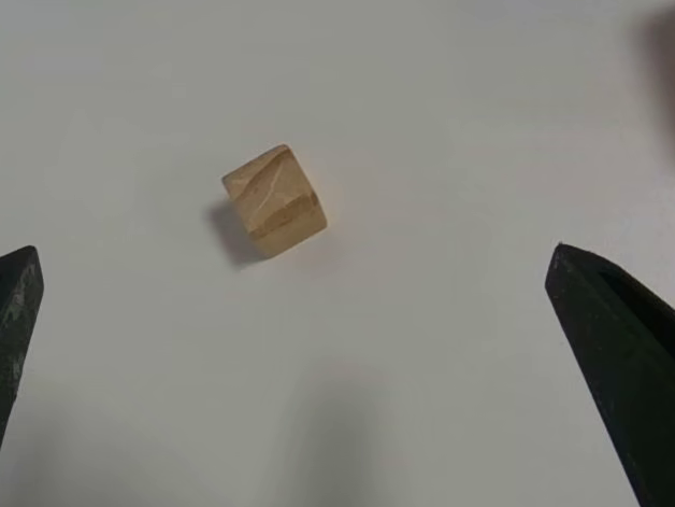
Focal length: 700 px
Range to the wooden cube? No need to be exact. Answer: It's roughly 223 mm from the lens.
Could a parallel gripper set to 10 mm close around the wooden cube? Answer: Nope.
